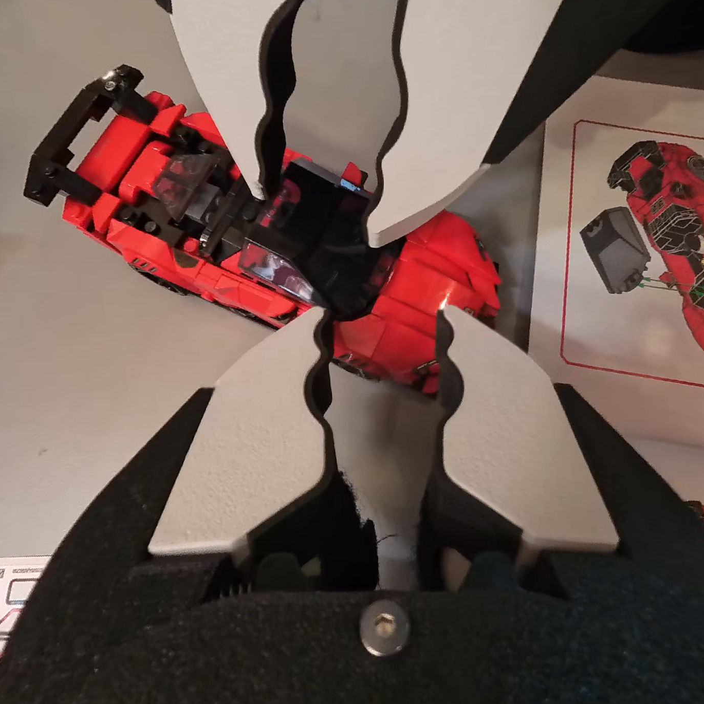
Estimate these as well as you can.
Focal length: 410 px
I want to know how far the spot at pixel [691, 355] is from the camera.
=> The distance between the lens and the spot at pixel [691, 355] is 15.5 centimetres.
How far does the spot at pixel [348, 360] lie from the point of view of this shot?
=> From the lens, the spot at pixel [348, 360] is about 15.0 centimetres away.
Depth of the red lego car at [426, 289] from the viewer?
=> The distance from the camera to the red lego car at [426, 289] is 14.9 centimetres.
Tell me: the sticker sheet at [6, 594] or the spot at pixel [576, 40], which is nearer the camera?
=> In the depth comparison of the sticker sheet at [6, 594] and the spot at pixel [576, 40], the closer one is the spot at pixel [576, 40].
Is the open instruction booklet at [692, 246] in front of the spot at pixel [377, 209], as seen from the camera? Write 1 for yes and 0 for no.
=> 0
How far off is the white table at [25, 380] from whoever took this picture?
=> The distance from the camera to the white table at [25, 380] is 18.4 centimetres.
